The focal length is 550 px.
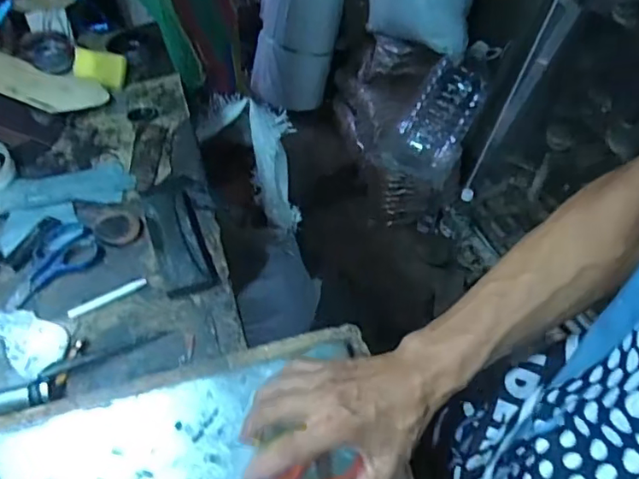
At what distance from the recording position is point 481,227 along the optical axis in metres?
1.69

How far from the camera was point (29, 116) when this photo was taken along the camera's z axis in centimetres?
80.9

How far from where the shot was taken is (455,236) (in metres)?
1.68

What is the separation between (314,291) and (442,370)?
4.109 feet

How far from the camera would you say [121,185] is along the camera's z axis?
745 mm

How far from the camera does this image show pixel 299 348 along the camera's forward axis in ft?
1.72

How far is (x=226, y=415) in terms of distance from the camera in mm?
485

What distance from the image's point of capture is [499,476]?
13.78 inches

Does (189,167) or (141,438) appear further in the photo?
(189,167)

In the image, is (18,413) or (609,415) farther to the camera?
(18,413)

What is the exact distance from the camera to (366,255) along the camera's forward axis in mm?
1821

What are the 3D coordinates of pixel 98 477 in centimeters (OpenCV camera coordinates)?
(-18.5, 19.9, 46.1)

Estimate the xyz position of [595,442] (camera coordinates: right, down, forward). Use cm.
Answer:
(14.3, 10.5, 28.5)

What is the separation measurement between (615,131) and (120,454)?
1412 millimetres

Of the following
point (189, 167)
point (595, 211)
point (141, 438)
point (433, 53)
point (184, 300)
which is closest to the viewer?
point (595, 211)

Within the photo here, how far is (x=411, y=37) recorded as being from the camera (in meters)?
1.71

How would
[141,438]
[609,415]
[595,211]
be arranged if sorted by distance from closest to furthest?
[609,415] < [595,211] < [141,438]

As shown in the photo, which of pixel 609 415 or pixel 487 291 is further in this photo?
pixel 487 291

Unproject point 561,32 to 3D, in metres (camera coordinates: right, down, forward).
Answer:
(0.679, -0.581, 1.541)

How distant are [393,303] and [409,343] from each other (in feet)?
4.32

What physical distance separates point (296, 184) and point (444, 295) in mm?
605

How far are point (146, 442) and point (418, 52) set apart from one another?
1561mm

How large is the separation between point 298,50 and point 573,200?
5.857 feet
